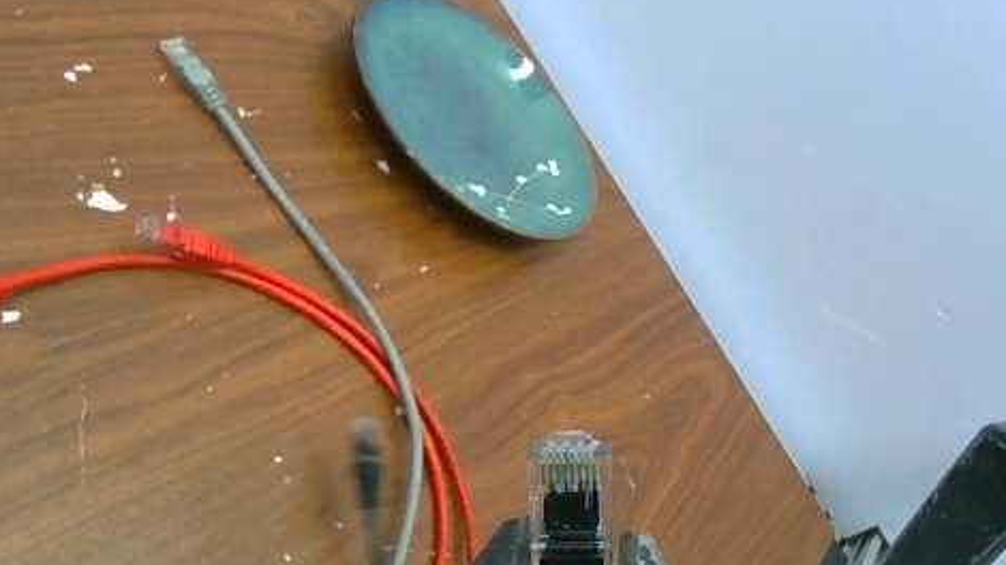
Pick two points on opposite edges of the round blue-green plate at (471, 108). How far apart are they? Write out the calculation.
Actual size ≈ 20.9 cm
Edge pixels: (363, 5), (583, 224)
Size in the image = √((583 − 363)² + (224 − 5)²) = 310 px
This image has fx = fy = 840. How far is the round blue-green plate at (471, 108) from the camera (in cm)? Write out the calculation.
Distance = focal length × actual size / size in the image = 840 × 20.9 / 310 = 56.6 cm
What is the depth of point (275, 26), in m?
0.521
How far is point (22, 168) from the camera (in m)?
0.363
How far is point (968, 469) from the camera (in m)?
0.206
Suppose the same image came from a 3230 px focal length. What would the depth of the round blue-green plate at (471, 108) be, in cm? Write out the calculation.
Distance = focal length × actual size / size in the image = 3230 × 20.9 / 310 = 217.8 cm
